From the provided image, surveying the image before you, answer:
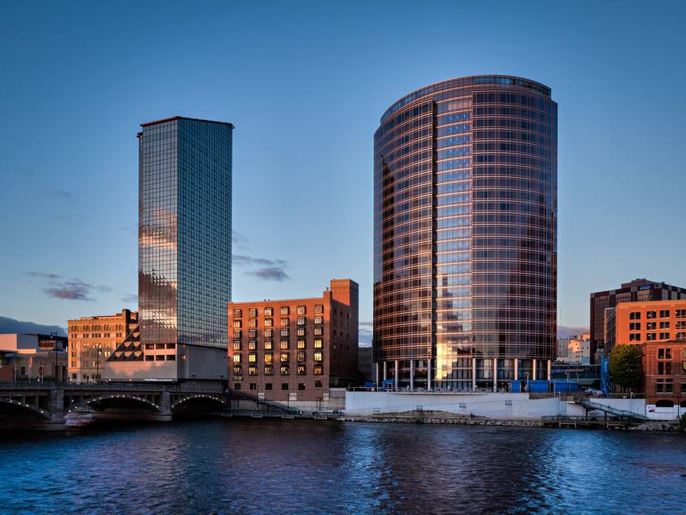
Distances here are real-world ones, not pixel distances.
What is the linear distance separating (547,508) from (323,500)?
26.1 meters

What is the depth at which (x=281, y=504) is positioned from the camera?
2791 inches

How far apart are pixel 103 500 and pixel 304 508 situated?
2440 centimetres

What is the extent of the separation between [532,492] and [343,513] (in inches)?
1055

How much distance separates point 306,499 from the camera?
73.7 meters

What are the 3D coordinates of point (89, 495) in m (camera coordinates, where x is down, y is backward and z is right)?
(29.64, -75.79, -31.38)

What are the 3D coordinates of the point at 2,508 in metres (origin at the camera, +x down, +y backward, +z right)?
(28.92, -70.06, -38.99)

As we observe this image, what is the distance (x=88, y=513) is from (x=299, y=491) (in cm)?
2487

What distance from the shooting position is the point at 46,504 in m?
71.6

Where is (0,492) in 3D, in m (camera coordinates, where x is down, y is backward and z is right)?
(29.97, -77.55, -43.35)

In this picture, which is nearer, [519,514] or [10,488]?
[519,514]

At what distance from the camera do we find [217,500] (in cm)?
7329

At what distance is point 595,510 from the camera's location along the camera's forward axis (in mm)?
69661

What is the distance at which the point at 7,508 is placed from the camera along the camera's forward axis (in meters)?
70.1

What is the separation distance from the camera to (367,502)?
71959 mm

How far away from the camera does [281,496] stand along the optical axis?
7520cm

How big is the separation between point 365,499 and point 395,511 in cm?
614

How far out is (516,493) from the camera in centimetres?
7680

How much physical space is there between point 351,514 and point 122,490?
104ft
